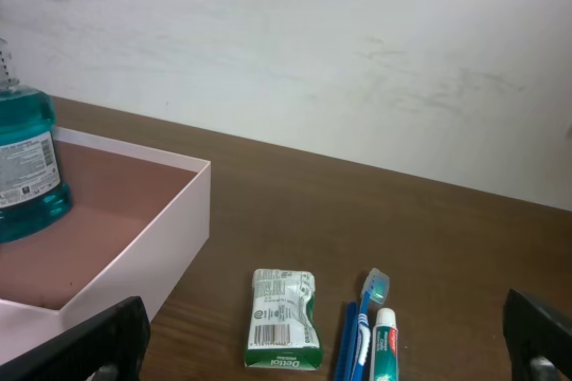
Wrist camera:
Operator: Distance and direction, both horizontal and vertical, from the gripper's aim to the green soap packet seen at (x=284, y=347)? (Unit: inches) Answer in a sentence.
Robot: Move 0.8 inches to the left and 5.1 inches down to align with the green soap packet seen at (x=284, y=347).
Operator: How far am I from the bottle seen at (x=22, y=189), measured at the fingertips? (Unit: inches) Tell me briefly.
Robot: Close to 13.4 inches.
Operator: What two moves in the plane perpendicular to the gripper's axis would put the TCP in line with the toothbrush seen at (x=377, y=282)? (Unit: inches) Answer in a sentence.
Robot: It's 2.5 inches to the right and 6.1 inches down in the gripper's frame.
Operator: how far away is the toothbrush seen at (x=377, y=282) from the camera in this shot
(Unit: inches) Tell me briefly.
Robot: I'd say 13.5 inches.
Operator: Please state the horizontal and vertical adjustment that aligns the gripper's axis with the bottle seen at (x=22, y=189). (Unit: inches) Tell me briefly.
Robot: Move 10.4 inches to the left and 2.3 inches down.
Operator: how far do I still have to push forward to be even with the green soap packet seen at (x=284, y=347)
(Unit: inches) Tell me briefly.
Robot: It's 4.0 inches.
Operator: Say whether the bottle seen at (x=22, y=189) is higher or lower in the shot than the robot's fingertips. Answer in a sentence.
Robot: The bottle seen at (x=22, y=189) is higher in the shot.
